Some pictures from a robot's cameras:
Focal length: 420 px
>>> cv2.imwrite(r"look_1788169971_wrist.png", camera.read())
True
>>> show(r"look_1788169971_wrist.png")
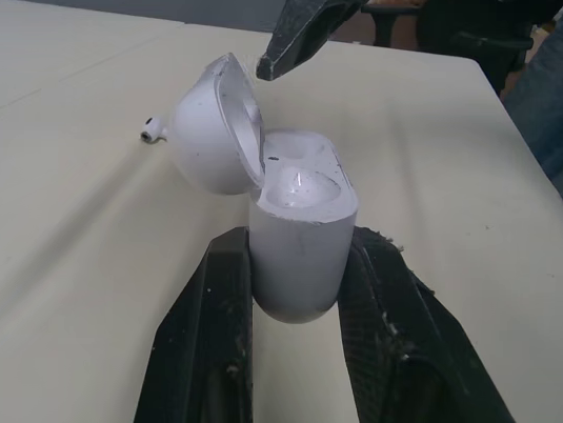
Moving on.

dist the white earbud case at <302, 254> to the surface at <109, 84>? Close to 31.9 cm.
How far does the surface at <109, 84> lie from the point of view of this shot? I'd estimate 33.4 cm.
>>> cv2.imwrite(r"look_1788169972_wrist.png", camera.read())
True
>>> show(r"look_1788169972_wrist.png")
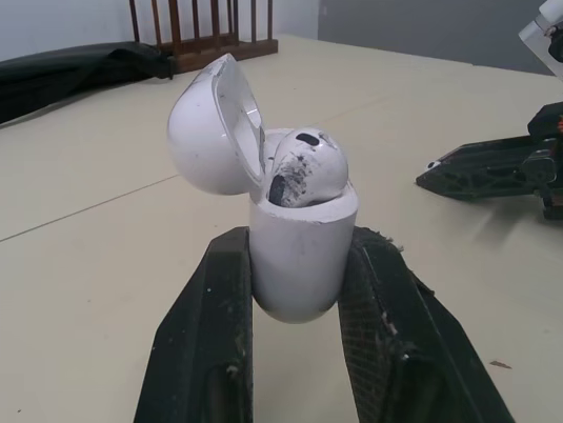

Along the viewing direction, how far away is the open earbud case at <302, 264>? Approximately 7.5 cm.
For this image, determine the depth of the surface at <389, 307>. It's 6.6 cm away.
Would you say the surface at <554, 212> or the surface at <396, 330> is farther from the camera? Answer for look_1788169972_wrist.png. The surface at <554, 212> is further.
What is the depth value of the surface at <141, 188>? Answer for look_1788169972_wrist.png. That's 27.1 cm.
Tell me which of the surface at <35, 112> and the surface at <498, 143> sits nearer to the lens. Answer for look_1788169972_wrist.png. The surface at <498, 143> is closest.
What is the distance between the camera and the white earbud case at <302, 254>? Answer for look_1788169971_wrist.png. It's about 7.4 cm away.
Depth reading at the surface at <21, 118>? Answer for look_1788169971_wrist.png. Roughly 26.9 cm from the viewpoint.
